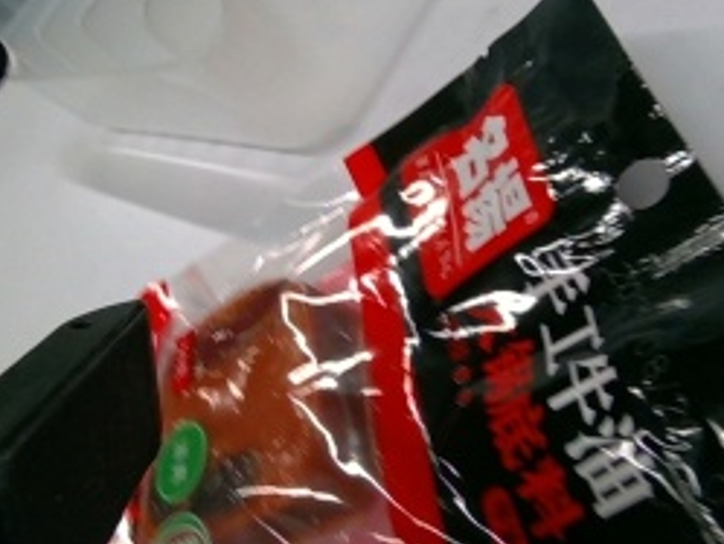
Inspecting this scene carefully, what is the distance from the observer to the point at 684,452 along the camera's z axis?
0.274 ft

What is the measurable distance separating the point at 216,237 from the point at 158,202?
55 mm

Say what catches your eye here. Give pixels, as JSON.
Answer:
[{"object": "red-and-black snack packet", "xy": [452, 370]}]

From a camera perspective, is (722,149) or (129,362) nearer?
(129,362)

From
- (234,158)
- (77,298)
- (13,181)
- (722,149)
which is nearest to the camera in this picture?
(722,149)

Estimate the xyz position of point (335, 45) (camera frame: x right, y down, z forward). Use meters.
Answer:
(-0.007, -0.065, 0.181)

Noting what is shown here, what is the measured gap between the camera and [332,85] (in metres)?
0.185

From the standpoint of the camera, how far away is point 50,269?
29.6cm

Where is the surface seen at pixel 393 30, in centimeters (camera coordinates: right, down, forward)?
(1.0, -7.5, 19.7)

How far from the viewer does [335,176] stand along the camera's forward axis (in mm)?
190

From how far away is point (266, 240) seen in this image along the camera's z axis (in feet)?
0.642

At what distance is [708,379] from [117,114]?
26.2 centimetres

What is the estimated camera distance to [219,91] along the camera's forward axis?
0.178 m

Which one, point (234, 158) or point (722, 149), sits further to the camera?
point (234, 158)

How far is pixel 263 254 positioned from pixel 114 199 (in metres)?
0.132

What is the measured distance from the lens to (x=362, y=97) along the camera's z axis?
0.195 m

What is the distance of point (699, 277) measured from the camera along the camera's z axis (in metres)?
0.091

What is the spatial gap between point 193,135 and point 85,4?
11.1 centimetres
